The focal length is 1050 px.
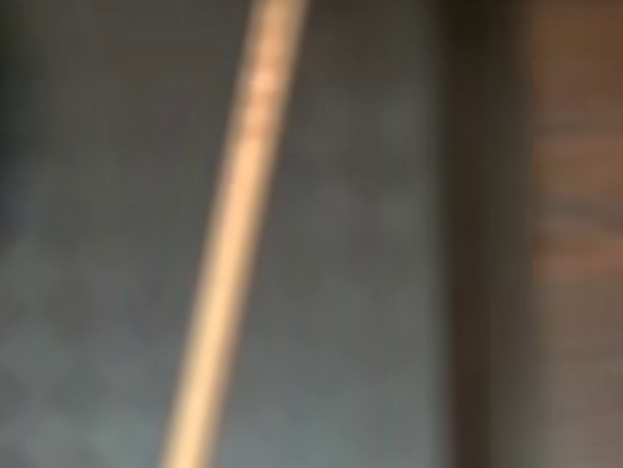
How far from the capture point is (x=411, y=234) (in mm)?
209

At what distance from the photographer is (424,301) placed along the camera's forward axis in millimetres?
210

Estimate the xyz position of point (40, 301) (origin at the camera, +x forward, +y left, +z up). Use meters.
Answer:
(0.216, 0.057, -0.014)

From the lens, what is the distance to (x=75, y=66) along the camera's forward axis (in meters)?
0.210

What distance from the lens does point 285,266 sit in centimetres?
21.1

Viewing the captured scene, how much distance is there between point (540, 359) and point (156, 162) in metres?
0.083

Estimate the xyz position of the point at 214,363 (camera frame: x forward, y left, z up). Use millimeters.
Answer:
(214, 20, -26)

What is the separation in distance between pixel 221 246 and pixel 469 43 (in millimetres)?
61

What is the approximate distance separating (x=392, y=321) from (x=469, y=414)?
0.023 metres

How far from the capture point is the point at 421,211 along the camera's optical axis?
20.8 centimetres

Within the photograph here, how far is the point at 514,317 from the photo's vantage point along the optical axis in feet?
0.687

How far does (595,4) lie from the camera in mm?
202

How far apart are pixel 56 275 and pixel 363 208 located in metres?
0.064

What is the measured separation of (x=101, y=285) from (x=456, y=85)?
0.080m

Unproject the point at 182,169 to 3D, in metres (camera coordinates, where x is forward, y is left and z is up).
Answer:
(0.210, 0.027, 0.013)

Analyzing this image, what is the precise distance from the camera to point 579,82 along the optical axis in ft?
0.670

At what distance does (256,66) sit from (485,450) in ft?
0.285

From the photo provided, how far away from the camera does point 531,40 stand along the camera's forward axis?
8.03 inches
